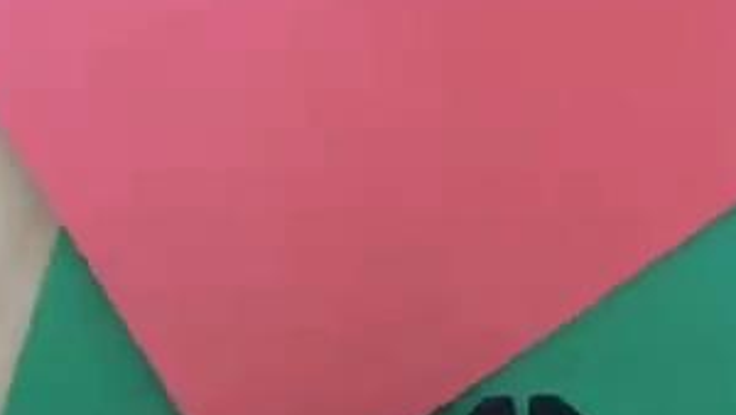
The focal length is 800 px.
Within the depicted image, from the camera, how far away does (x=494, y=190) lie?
12.7 cm

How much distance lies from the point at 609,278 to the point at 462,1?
5.3cm

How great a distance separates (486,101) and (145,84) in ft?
0.176

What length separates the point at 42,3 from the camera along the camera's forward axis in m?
0.133

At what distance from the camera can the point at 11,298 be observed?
0.111 metres

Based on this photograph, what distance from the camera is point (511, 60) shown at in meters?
0.135

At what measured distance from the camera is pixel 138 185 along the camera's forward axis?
0.401 ft

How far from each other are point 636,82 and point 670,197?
21 mm

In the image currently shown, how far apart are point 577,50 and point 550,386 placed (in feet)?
0.191

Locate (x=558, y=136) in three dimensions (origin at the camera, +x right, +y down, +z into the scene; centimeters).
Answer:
(3.2, -1.2, 13.1)

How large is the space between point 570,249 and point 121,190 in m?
0.069

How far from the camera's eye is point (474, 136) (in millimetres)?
130

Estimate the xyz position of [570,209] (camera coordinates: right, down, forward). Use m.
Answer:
(0.033, 0.000, 0.127)

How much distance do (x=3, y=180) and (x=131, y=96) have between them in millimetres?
22

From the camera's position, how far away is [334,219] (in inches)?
4.86

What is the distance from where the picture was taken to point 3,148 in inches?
4.79

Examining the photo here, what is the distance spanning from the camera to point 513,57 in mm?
136

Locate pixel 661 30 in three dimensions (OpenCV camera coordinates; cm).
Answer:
(5.2, -3.1, 13.9)
